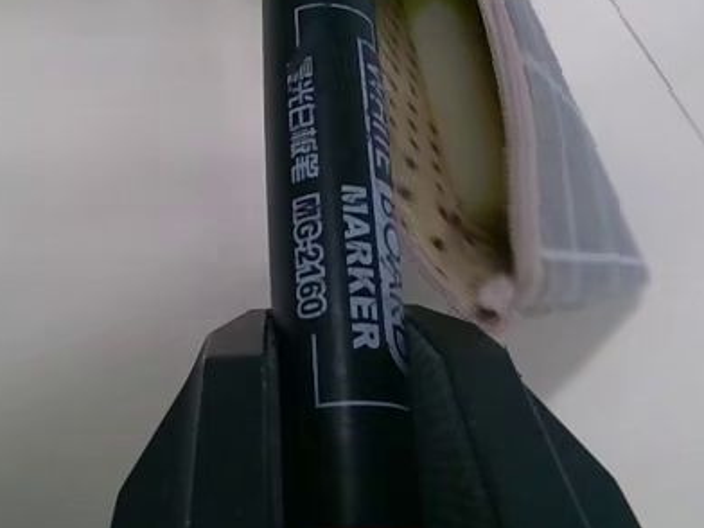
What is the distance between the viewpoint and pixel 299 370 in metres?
0.085

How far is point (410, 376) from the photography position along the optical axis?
0.088m

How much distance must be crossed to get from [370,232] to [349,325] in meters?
0.014

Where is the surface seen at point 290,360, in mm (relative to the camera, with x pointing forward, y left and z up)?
(86, 8, -12)

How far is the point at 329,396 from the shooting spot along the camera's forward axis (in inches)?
3.25

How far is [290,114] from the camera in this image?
0.100 m

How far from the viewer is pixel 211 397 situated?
70mm

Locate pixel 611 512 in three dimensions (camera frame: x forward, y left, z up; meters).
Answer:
(0.064, -0.023, -0.022)

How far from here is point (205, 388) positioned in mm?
72

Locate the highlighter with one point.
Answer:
(446, 96)

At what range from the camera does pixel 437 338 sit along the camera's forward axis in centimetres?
8.3

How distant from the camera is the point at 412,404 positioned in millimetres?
86
